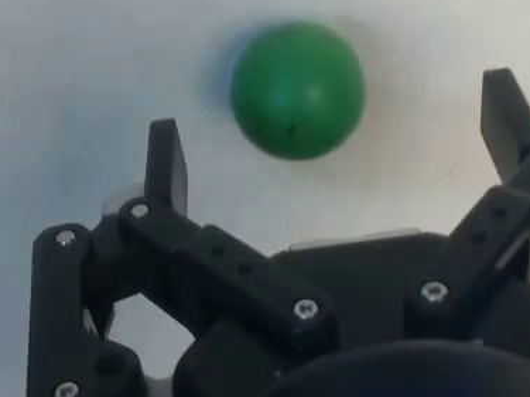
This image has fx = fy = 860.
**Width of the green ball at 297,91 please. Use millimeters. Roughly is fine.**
42mm

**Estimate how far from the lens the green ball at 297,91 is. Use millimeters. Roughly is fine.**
257mm

